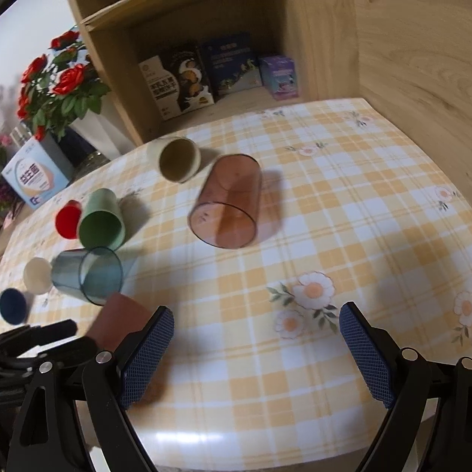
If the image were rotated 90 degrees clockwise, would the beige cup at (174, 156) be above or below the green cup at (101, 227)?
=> below
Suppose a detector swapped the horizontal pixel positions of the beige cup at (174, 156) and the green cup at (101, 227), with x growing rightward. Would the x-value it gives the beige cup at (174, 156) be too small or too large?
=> too small
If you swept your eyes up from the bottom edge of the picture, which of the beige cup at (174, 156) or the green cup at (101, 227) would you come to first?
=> the green cup
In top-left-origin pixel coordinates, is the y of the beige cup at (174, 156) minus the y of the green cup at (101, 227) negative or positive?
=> negative
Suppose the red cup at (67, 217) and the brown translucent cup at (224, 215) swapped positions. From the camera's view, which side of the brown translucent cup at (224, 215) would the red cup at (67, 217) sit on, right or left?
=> right
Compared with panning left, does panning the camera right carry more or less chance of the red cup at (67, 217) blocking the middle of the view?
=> less
